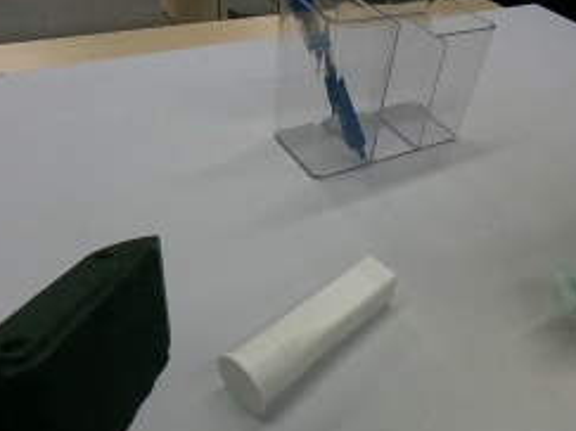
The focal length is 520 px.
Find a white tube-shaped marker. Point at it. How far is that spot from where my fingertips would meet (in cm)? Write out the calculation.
Where the fingertips would meet: at (394, 254), depth ~ 11.4 cm
White tube-shaped marker: at (264, 365), depth ~ 19.6 cm
Ahead = object depth - fingertip depth = 19.6 - 11.4 = 8.2 cm
Right of the fingertips ~ -4.3 cm
Down from the fingertips ~ 4.8 cm
Distance = sqrt(ahead**2 + right**2 + down**2) = sqrt(8.2**2 + (-4.3)**2 + 4.8**2) = 10.4 cm
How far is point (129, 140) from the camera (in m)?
0.33
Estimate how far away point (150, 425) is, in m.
0.20
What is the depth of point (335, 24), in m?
0.26
